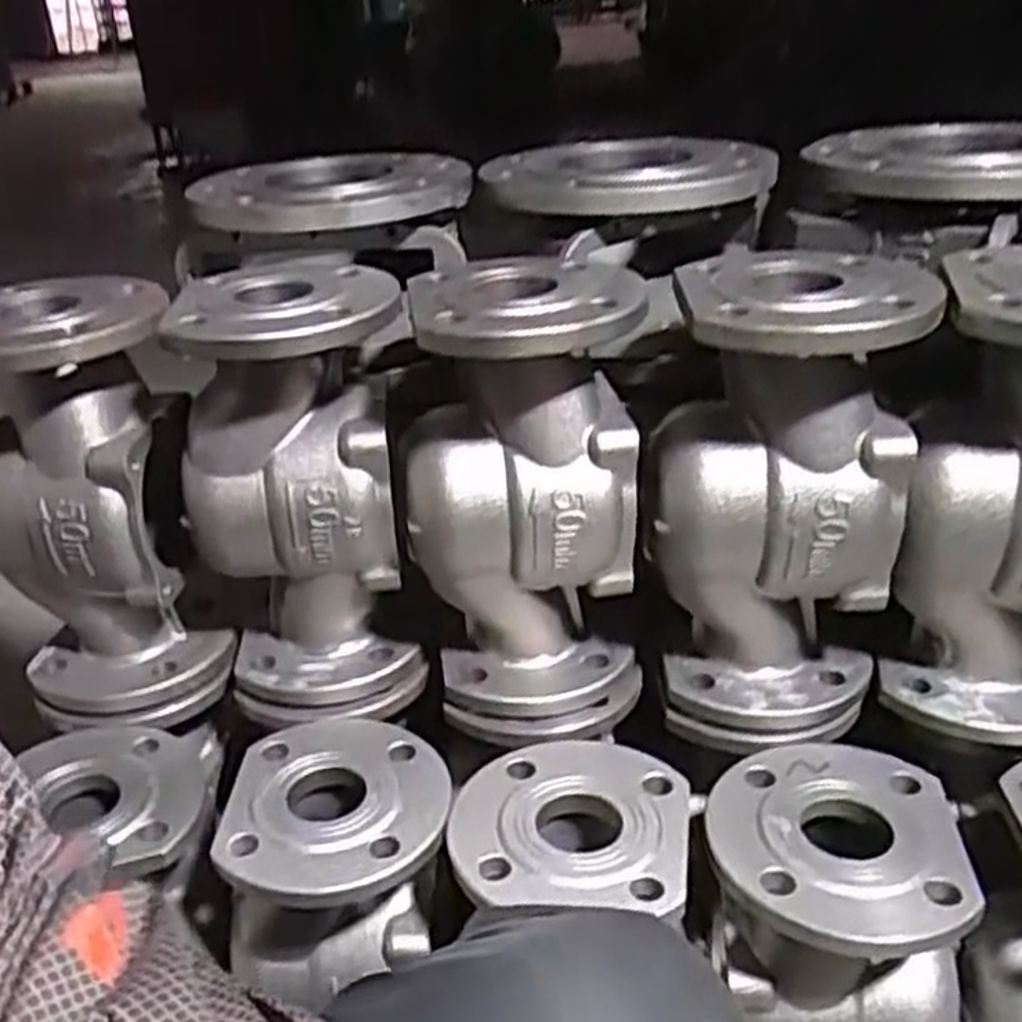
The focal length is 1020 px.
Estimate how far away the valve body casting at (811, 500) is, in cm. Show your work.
Opposite edges: (818, 250), (732, 753)
Real size ≈ 32.0 cm
Size in pixels = √((818 - 732)² + (753 - 250)²) = 510 px
Distance = focal length × real size / size in pixels = 1020 × 32.0 / 510 = 64.0 cm
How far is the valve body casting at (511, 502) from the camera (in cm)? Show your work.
Opposite edges: (526, 257), (517, 746)
Real size ≈ 32.4 cm
Size in pixels = √((526 - 517)² + (746 - 257)²) = 489 px
Distance = focal length × real size / size in pixels = 1020 × 32.4 / 489 = 67.6 cm
